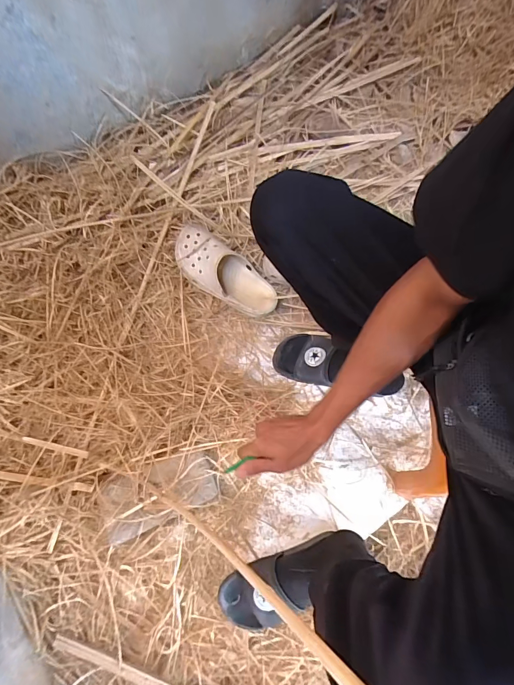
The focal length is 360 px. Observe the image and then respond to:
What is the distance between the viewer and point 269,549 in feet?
2.272

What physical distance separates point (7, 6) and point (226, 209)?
20.07 inches

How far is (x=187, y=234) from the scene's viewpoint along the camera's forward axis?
2.570 feet

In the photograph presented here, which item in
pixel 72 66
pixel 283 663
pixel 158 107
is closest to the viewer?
pixel 283 663

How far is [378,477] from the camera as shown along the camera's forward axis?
718 mm

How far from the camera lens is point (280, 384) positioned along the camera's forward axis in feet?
2.547

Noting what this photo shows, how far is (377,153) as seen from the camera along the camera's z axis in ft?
3.045

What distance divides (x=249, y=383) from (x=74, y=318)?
0.409m

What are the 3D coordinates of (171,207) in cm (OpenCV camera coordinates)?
(-19.6, -30.9, 82.2)

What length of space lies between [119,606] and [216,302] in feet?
2.065

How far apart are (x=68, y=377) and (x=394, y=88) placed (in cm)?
113.1

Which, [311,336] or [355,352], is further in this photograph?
[311,336]

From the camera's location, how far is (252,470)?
1.603 feet

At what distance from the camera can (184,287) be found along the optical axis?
81.8cm

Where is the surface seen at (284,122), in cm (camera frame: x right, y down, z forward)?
(7.3, -58.1, 94.4)

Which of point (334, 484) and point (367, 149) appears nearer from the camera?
point (334, 484)

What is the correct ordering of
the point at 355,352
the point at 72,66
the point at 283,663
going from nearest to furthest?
the point at 355,352 → the point at 283,663 → the point at 72,66

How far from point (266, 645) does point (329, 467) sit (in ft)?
1.100

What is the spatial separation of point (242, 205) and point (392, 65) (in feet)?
2.088

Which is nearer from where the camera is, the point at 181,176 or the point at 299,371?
the point at 299,371

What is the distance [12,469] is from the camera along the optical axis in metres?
0.710

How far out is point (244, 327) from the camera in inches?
31.98

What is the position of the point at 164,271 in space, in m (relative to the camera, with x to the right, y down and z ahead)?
(-0.207, -0.159, 0.807)
